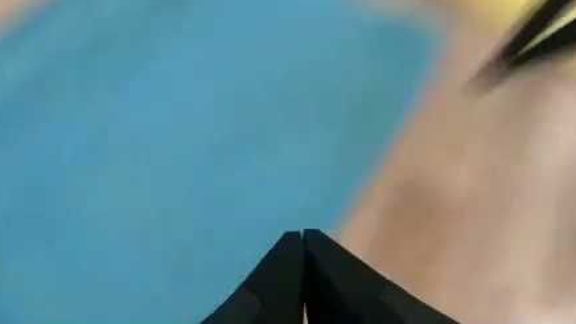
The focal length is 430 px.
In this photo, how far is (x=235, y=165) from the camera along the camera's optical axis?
23.1cm

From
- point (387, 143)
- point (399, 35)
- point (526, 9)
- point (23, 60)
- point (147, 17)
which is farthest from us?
point (526, 9)

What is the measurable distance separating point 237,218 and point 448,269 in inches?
5.14

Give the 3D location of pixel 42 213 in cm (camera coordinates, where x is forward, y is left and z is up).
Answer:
(19.0, 11.4, -2.4)

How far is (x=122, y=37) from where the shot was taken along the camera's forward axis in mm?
233

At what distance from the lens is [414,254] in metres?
0.252

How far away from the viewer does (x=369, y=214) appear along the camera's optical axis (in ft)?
0.819

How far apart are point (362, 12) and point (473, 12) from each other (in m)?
0.100

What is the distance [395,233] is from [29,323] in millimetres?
192

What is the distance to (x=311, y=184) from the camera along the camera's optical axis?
24.3cm

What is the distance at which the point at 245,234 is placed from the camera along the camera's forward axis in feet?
0.724

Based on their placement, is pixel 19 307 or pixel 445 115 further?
pixel 445 115

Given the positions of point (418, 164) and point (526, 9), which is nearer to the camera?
point (418, 164)

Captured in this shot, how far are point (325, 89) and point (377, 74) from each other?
0.136 ft

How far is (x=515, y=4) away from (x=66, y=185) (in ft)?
1.178

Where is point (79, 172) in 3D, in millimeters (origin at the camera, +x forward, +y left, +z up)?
(202, 102, -5)

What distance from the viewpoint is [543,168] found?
1.018 ft

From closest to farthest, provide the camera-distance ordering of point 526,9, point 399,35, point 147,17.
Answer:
point 147,17, point 399,35, point 526,9

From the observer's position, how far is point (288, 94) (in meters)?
0.258

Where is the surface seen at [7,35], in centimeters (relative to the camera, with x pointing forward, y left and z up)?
(21.1, 14.4, 6.5)

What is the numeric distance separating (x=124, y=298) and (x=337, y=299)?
150mm

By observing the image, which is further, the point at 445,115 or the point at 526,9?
the point at 526,9

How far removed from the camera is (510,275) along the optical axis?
0.887 ft
